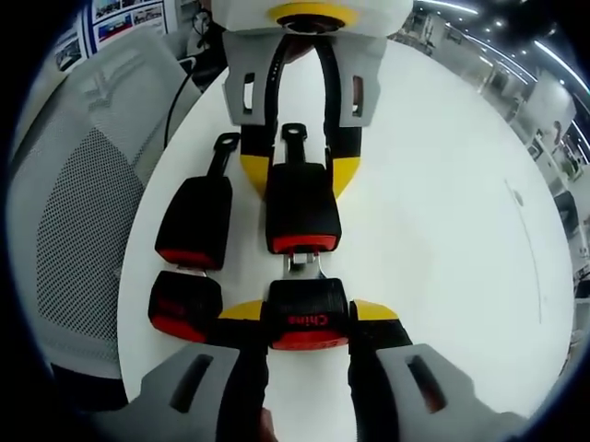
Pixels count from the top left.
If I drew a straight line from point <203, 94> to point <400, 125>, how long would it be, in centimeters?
36.1 cm
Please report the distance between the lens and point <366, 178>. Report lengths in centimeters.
19.5 cm
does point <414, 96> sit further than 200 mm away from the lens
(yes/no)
yes
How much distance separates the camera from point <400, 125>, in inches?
10.3 in
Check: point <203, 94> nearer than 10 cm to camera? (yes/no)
no
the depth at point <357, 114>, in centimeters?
11.3 cm
